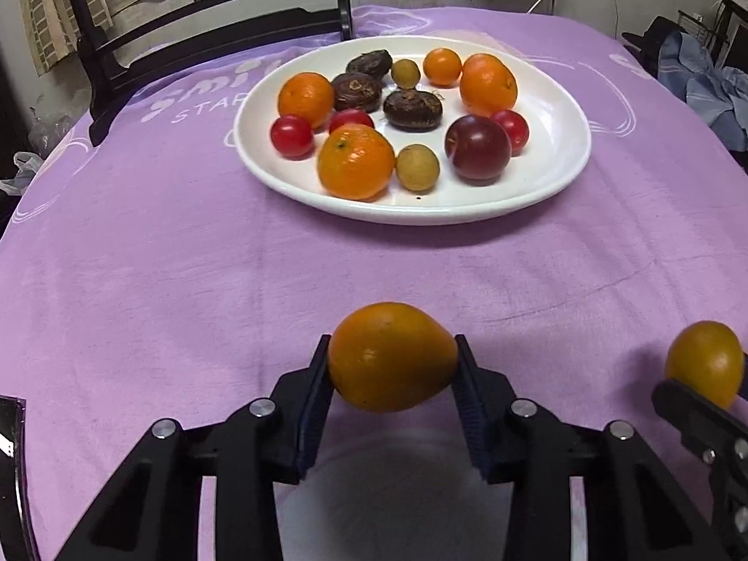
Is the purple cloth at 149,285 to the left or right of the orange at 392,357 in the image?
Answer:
left
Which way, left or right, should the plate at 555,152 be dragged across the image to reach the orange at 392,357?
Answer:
left
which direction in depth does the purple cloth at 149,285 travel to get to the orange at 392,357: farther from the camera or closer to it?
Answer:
closer
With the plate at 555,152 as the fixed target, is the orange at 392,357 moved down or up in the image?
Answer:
up
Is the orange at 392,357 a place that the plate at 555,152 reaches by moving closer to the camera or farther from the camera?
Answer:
closer
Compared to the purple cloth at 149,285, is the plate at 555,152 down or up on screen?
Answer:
up
